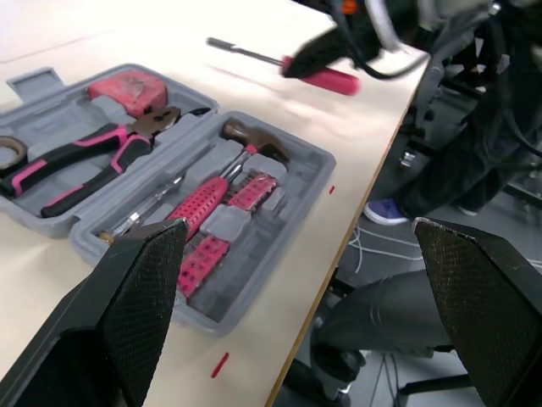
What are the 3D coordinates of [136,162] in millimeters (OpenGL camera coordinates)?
(-109, 32, -267)

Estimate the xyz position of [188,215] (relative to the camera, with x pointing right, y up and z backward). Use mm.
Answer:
(-59, -10, -237)

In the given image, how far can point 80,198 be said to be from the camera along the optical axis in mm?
233

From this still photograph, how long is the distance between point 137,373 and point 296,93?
15.89 inches

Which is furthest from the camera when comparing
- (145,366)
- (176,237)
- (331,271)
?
(331,271)

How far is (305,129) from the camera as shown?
0.38 metres

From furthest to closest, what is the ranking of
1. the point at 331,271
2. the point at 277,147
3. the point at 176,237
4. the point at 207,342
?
the point at 277,147, the point at 331,271, the point at 207,342, the point at 176,237

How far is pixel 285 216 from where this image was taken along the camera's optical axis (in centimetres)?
26.1

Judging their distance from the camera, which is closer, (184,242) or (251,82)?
(184,242)

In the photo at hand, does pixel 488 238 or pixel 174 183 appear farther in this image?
pixel 174 183

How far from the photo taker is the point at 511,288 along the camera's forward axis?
63 millimetres

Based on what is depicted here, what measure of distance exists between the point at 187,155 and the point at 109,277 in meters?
0.23

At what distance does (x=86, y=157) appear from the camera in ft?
0.87

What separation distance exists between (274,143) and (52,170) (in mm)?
184

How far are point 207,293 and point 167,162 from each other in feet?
0.38

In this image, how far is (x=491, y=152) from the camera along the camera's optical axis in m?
1.04

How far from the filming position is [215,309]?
0.682ft

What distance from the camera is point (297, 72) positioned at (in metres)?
0.34

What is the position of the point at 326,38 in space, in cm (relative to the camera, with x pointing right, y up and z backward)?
(5.1, 15.0, -30.5)

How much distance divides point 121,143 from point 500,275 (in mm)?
286

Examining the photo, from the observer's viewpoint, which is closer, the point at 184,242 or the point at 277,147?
the point at 184,242

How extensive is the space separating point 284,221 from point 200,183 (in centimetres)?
7.5

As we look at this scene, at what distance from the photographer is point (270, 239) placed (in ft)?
0.82
